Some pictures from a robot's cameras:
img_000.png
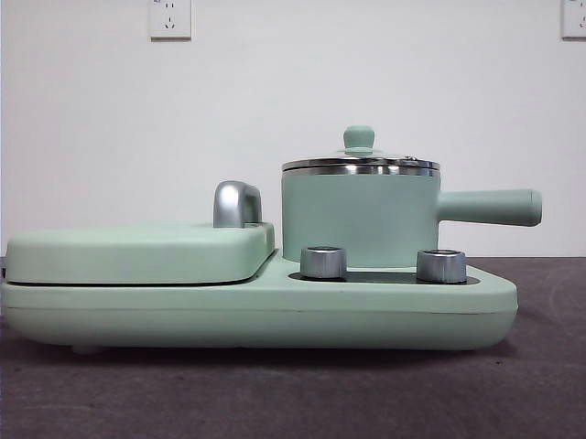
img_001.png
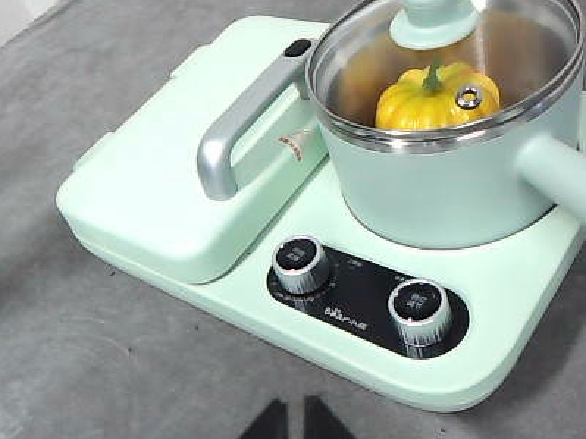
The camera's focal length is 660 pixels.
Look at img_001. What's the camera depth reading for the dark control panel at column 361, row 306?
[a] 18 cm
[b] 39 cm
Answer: [b]
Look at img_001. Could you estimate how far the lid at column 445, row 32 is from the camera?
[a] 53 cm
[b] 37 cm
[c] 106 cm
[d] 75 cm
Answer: [b]
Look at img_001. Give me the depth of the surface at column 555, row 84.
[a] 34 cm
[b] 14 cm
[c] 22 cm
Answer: [a]
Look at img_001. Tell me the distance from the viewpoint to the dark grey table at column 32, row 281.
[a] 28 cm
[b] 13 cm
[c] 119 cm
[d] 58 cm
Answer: [d]
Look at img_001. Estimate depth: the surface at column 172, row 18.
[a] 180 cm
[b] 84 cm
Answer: [b]
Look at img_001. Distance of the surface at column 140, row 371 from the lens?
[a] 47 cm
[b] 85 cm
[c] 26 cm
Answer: [a]
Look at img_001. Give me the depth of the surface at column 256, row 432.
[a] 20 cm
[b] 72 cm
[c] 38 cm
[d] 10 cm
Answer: [d]
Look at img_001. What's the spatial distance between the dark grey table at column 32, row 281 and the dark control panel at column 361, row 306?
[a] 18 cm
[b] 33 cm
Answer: [b]
